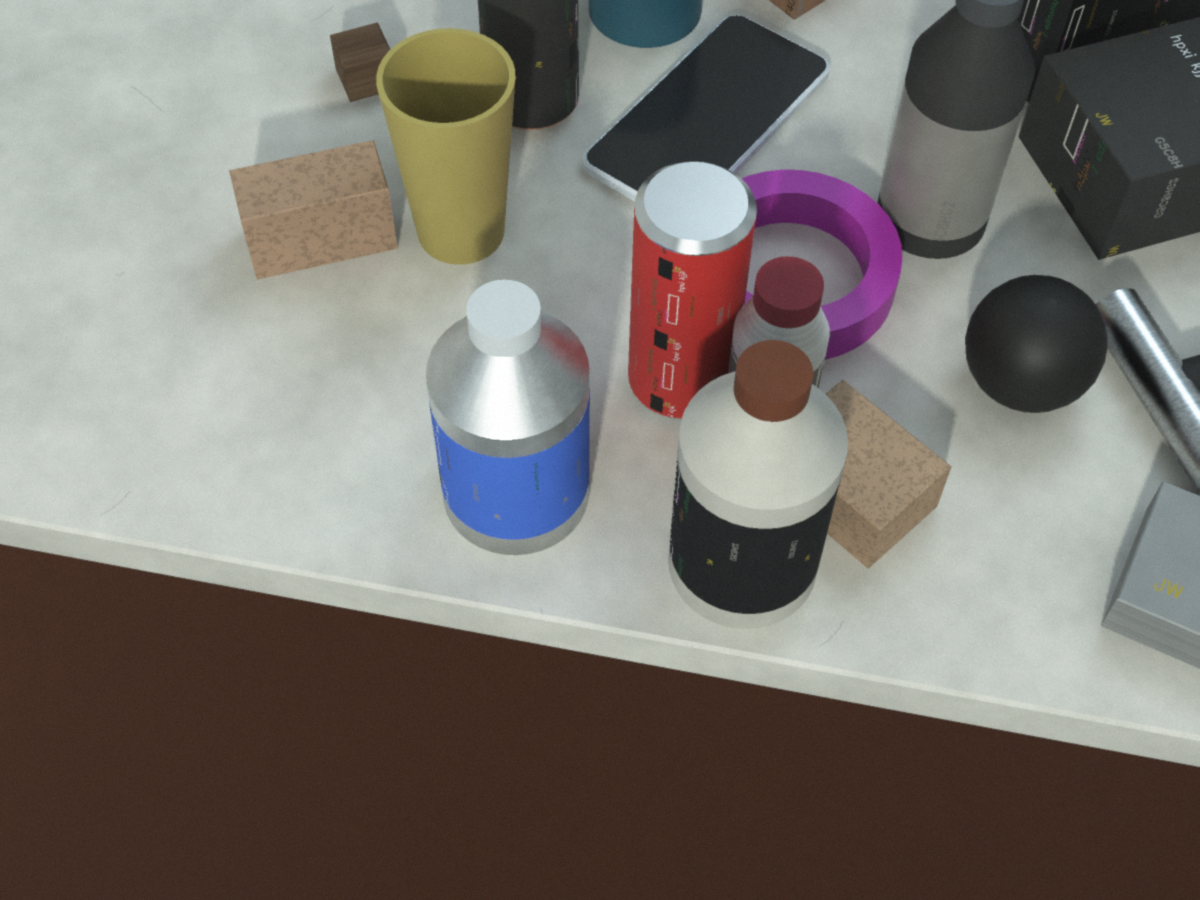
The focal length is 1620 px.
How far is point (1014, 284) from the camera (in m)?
0.770
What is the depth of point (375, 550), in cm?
75.7
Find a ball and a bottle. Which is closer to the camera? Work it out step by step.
Ball: at (1036, 343), depth ≈ 75.1 cm
Bottle: at (755, 489), depth ≈ 64.4 cm
Depths: 64.4 < 75.1
Closer to the camera: bottle
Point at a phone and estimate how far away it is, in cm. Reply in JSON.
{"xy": [710, 106], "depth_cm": 90.2}
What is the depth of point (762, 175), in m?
0.854
